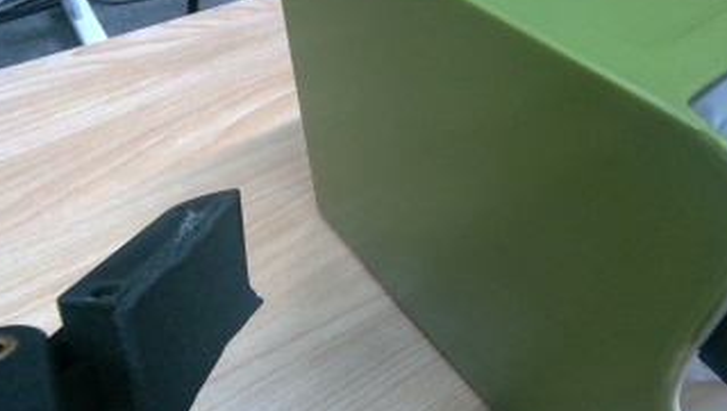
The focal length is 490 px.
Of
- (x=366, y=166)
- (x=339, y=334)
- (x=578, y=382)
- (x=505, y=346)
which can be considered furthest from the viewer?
(x=339, y=334)

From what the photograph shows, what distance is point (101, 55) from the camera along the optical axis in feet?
1.038

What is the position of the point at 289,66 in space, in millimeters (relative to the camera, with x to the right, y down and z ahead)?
(-43, -83, 301)

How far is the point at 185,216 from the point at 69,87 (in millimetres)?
262

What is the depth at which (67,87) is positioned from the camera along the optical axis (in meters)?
0.296

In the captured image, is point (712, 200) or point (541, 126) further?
point (541, 126)

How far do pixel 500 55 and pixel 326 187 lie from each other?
0.401 feet

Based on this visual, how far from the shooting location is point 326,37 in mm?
141

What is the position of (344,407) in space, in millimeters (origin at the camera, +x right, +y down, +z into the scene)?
(-6, 67, 166)

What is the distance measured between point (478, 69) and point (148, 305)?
6.8cm

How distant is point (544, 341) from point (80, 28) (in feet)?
5.842

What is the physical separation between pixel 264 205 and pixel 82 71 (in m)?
0.164

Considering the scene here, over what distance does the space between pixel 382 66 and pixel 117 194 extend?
0.167m

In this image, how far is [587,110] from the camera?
0.243 feet

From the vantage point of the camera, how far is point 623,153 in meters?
0.072

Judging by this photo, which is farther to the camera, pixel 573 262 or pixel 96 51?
pixel 96 51

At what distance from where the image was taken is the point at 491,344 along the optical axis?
13.8cm

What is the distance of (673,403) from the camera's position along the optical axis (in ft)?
0.290

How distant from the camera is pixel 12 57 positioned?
59.59 inches

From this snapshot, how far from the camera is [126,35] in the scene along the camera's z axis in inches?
13.05

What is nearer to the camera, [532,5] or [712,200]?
[712,200]

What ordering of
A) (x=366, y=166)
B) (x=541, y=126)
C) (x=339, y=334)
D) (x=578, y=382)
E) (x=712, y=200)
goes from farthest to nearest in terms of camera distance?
(x=339, y=334) > (x=366, y=166) > (x=578, y=382) > (x=541, y=126) > (x=712, y=200)

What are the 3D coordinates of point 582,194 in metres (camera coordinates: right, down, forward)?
(0.038, -0.002, 0.083)
